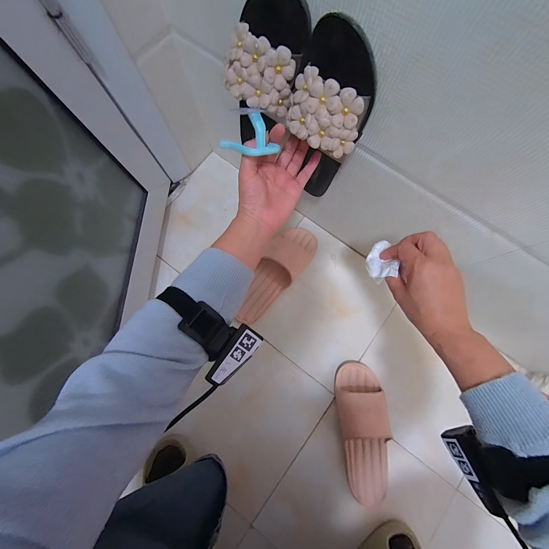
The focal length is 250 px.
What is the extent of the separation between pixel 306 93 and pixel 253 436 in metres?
0.611

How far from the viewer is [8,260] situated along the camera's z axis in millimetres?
268

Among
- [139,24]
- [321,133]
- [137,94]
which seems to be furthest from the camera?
[137,94]

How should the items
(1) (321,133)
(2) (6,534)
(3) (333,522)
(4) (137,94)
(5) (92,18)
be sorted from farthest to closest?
(3) (333,522) > (4) (137,94) > (5) (92,18) > (1) (321,133) > (2) (6,534)

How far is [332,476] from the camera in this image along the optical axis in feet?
1.683

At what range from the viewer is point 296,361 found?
0.561 metres

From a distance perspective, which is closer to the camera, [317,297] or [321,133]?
[321,133]

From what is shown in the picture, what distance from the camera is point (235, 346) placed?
0.878 ft

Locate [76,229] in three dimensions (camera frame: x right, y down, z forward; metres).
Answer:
(-0.285, -0.065, 0.356)

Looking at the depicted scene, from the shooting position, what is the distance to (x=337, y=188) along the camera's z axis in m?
0.562

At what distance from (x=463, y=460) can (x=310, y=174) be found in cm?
38.5

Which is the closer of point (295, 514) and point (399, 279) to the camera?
point (399, 279)

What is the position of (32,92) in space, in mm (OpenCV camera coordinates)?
(-287, -216, 293)

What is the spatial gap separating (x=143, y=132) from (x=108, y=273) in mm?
276

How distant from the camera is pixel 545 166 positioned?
50.6 cm

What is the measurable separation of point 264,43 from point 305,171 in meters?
0.147

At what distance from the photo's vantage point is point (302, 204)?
0.613 metres

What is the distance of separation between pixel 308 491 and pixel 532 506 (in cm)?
44.6

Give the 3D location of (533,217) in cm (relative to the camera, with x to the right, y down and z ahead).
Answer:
(57.9, -12.9, 54.8)

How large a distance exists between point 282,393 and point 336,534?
0.939 feet

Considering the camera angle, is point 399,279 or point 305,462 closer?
point 399,279

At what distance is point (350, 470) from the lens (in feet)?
1.660

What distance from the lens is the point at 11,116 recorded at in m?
0.272
